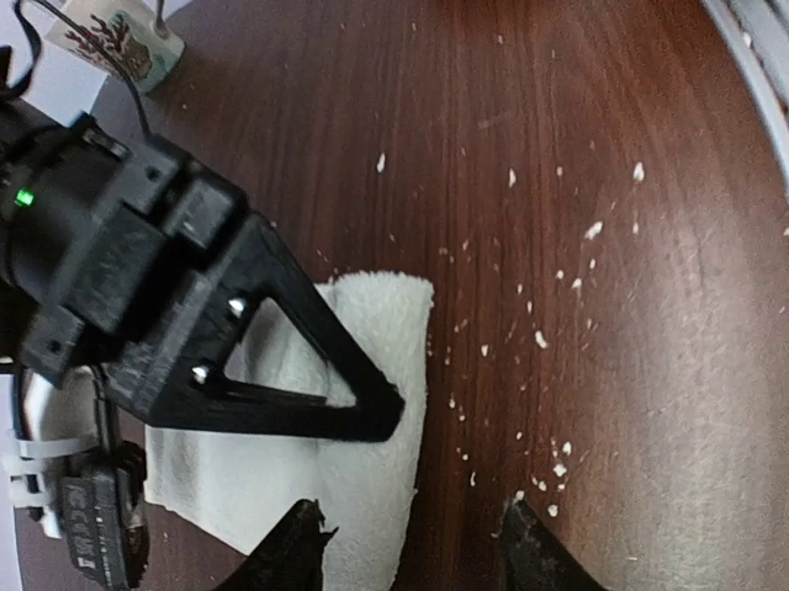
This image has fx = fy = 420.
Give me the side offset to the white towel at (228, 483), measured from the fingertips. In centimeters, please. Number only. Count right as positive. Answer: -8.5
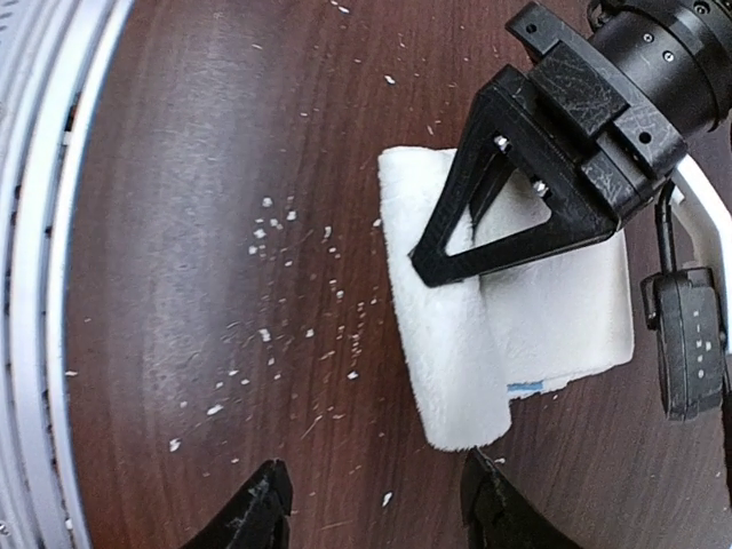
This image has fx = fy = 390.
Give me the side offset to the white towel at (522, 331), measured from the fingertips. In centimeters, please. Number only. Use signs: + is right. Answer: 7.1
